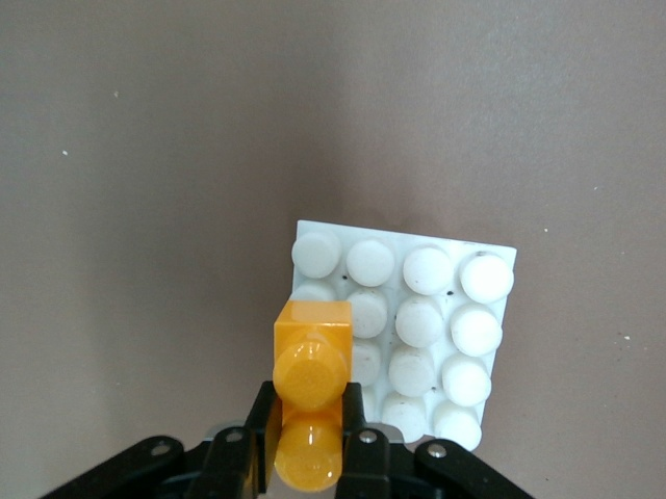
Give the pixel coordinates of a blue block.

Not in the image

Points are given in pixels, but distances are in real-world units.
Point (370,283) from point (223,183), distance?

Approx. 112 millimetres

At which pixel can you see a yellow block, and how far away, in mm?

(310,383), 135 millimetres

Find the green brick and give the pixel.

Green brick not visible

